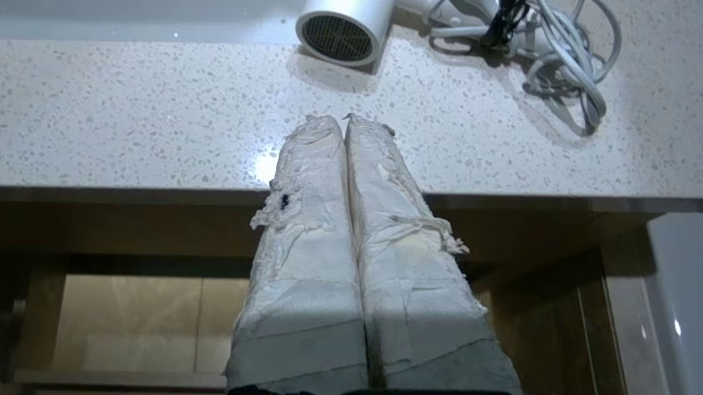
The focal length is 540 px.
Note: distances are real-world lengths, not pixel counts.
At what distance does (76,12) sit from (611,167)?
0.57 meters

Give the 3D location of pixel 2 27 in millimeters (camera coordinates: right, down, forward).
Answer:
(-396, -193, 562)

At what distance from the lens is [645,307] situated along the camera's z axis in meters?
0.66

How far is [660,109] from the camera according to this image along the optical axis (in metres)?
0.47

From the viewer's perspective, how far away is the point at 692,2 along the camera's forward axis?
512 mm

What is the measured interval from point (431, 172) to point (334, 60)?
0.12 m

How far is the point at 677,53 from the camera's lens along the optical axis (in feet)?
1.60

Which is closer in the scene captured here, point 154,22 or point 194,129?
point 194,129

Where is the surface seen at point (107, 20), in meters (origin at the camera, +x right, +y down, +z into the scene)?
(-0.282, -0.205, 0.587)

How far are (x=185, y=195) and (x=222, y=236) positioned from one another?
0.14 metres

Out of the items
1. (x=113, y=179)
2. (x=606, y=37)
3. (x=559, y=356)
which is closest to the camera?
(x=113, y=179)

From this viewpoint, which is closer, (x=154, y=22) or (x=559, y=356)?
(x=154, y=22)

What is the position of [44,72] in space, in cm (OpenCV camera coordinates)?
(-24.8, -10.0, 40.6)

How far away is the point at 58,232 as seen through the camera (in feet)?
1.70

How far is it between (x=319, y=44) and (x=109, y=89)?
0.565 feet

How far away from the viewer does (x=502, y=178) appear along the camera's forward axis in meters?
0.43

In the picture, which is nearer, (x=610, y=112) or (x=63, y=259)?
(x=610, y=112)

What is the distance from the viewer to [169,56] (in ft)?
1.39

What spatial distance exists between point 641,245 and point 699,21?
273 millimetres

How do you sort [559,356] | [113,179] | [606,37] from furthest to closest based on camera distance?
[559,356]
[606,37]
[113,179]

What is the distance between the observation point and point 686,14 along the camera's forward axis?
506 mm

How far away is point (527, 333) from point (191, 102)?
0.65m

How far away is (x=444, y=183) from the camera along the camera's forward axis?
1.359ft
